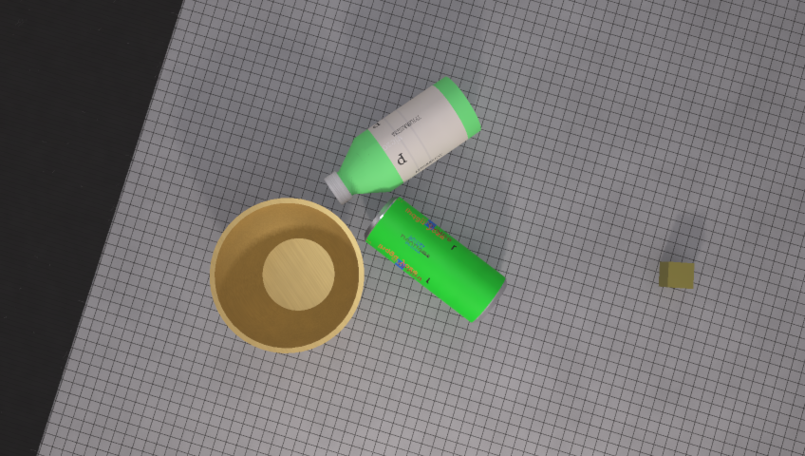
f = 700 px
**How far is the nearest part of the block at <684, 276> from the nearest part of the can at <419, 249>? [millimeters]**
151

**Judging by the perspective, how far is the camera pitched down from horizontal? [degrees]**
87

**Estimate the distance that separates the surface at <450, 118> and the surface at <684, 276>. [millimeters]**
266

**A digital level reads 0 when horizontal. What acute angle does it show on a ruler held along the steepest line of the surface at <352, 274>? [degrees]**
68

